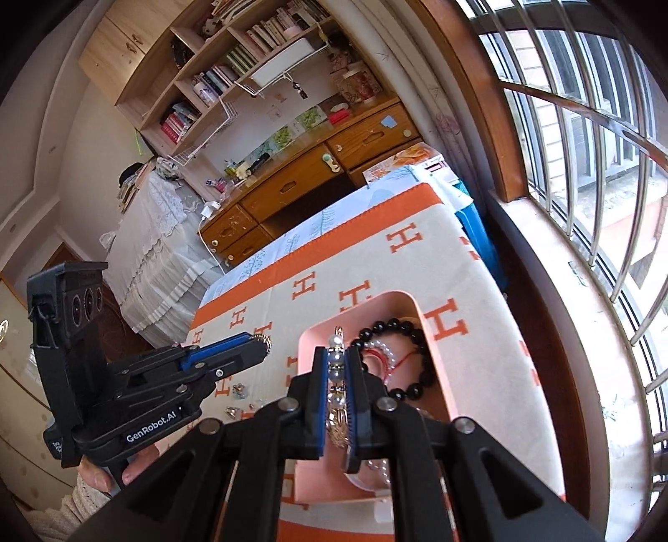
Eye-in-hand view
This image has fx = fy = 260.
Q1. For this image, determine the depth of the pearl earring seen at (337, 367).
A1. Approx. 11.8 cm

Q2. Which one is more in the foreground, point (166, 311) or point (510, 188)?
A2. Point (510, 188)

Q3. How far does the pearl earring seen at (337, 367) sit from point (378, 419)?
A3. Approx. 4.6 cm

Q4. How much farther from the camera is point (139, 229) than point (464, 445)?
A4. Approx. 125.4 cm

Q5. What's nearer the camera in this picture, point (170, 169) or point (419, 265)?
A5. Point (419, 265)

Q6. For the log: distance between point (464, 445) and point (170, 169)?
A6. Approx. 160.9 cm

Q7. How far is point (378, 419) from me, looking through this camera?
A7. Approx. 7.4 cm

